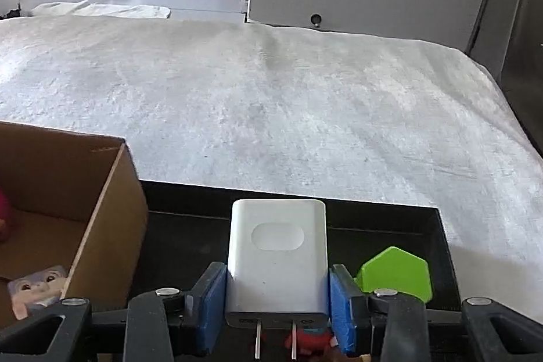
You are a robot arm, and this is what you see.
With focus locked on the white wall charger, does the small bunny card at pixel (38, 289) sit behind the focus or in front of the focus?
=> behind the focus
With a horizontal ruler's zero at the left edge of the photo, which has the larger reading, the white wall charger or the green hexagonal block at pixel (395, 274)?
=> the green hexagonal block
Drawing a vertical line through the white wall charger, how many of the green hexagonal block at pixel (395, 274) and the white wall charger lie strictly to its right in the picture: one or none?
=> one
